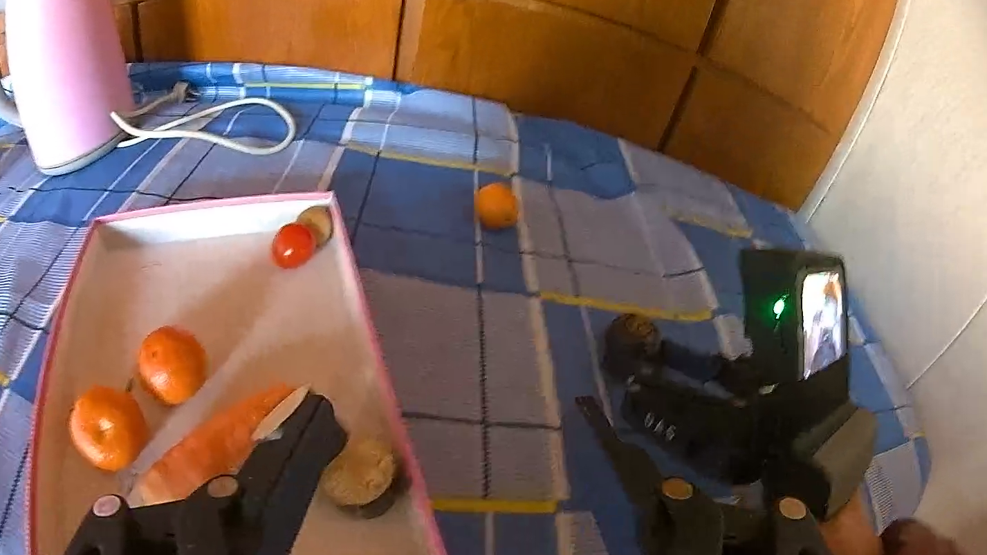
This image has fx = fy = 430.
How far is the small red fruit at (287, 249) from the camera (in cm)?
28.4
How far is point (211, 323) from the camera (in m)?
0.230
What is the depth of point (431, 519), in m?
0.157
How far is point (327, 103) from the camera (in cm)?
47.0
